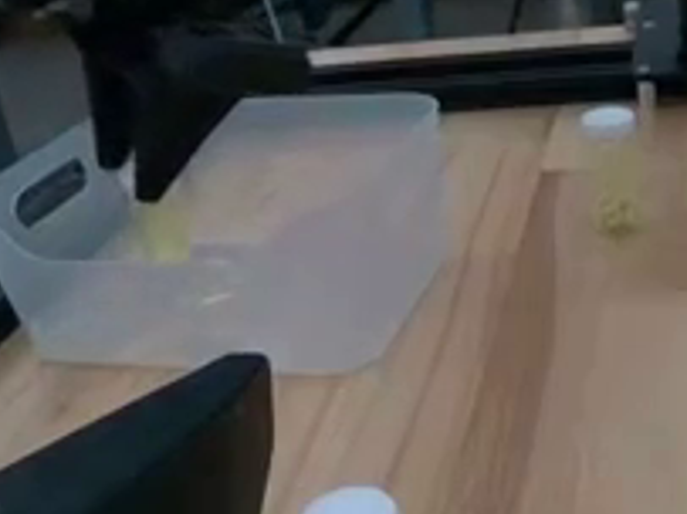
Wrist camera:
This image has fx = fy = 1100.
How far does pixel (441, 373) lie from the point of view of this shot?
46.3 cm
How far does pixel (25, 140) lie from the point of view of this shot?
352.9 cm
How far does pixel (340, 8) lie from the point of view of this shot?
358.2 cm
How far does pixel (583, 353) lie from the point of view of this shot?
45.3 cm
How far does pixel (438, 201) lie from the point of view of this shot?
54.1 cm
